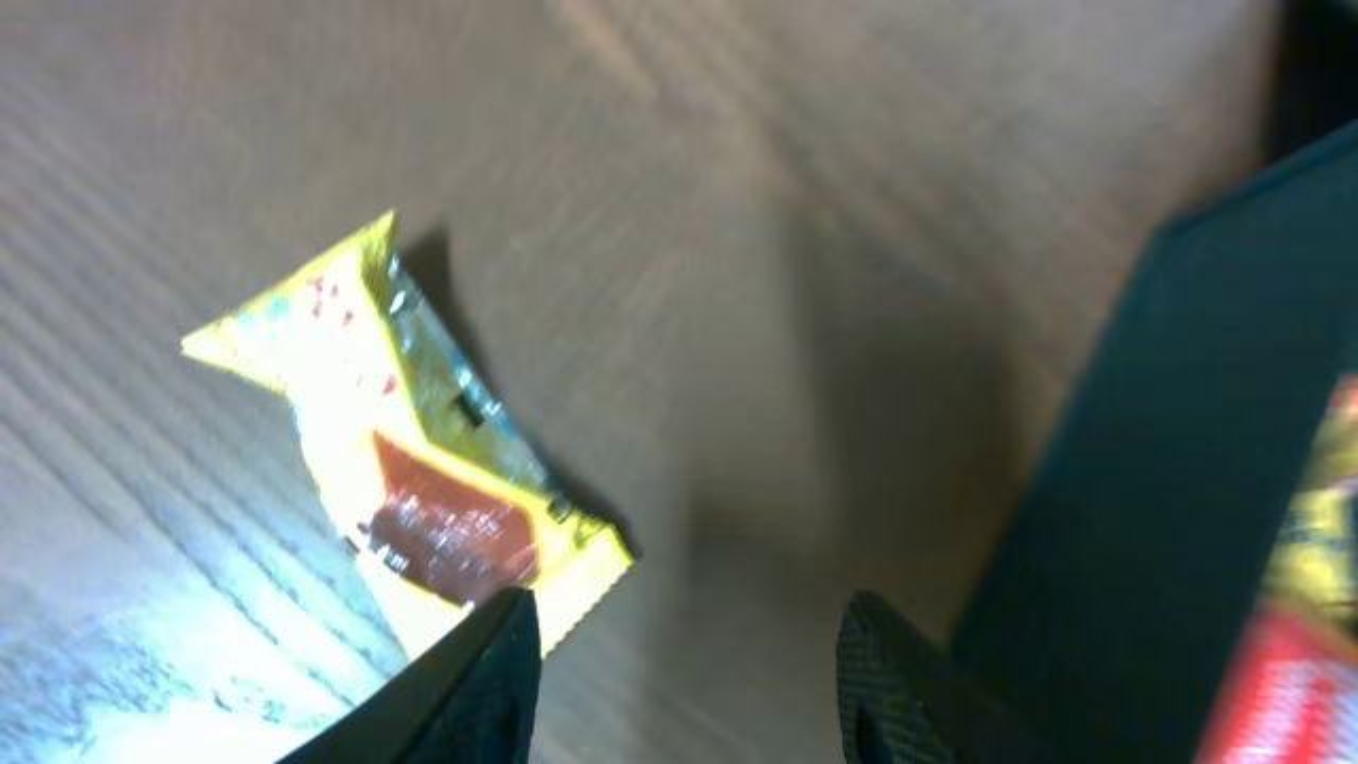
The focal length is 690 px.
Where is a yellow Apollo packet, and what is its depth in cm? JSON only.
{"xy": [455, 518], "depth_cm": 15.0}
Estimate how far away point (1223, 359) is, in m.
0.16
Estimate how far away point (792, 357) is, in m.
0.20
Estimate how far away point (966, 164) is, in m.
0.22
